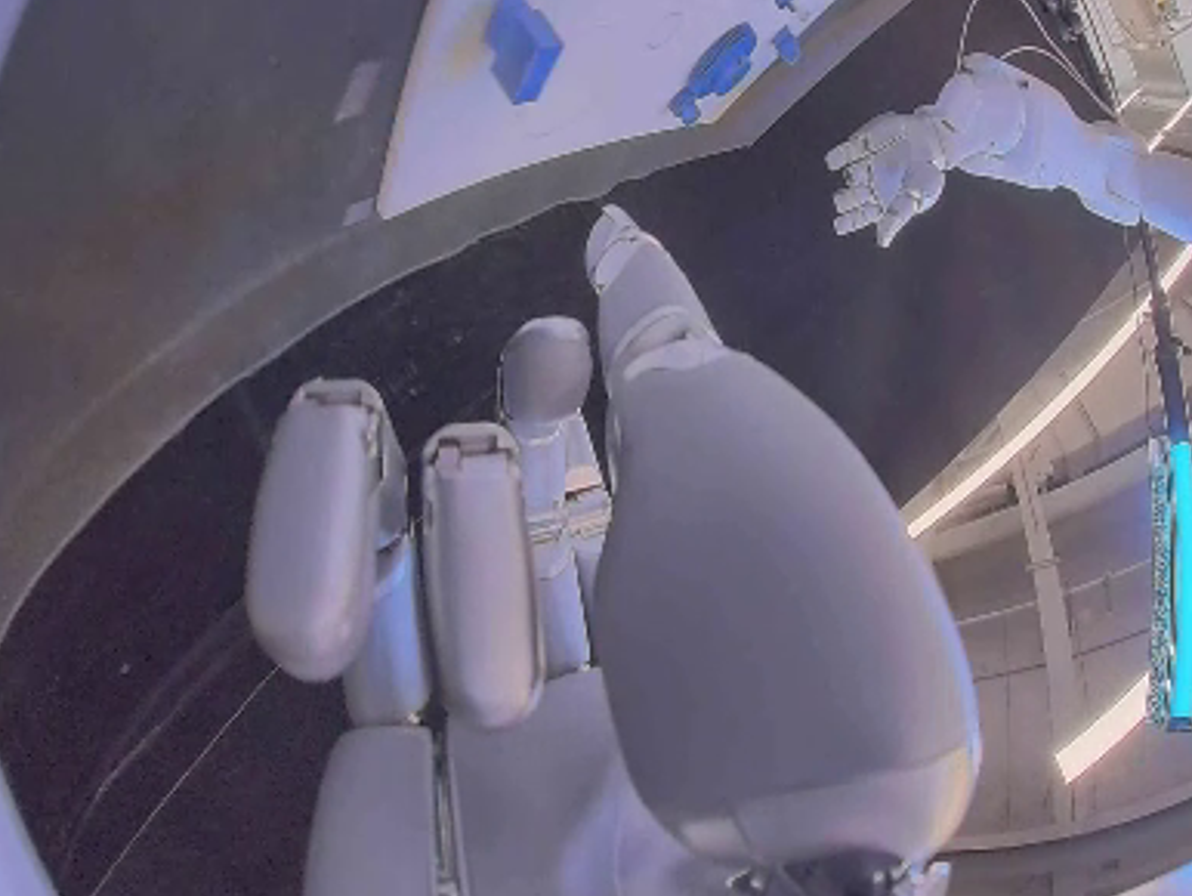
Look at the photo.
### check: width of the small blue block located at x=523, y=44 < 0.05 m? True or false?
true

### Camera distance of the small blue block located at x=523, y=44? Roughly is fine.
Somewhere near 11 cm.

